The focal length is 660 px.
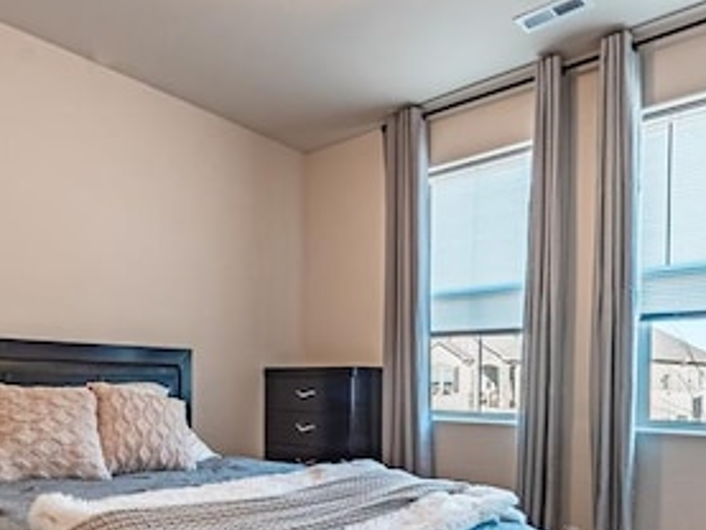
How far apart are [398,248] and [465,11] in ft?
4.14

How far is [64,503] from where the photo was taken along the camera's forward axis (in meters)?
1.50

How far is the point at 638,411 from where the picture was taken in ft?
9.81

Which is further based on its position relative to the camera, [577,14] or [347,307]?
[347,307]

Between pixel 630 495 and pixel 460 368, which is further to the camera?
pixel 460 368

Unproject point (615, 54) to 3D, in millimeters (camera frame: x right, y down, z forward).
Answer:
(1125, -873, 3158)

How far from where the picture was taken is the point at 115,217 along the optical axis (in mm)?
3382

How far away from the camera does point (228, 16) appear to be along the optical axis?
3.02m

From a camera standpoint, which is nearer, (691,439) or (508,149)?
(691,439)

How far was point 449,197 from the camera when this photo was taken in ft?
12.7

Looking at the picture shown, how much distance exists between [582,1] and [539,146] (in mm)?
617

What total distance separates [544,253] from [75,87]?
2384mm

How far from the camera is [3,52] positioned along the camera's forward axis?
119 inches

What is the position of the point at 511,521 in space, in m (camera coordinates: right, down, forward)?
(0.49, 0.81, 1.99)

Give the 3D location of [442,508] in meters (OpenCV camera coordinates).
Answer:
(0.24, 0.68, 1.75)

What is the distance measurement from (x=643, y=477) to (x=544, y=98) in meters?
1.81

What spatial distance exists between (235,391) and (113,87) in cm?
178

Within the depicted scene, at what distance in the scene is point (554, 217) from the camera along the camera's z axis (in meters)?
3.23

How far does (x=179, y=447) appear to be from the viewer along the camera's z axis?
2.68 m

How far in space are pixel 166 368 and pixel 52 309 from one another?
649 mm

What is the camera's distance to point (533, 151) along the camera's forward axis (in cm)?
335
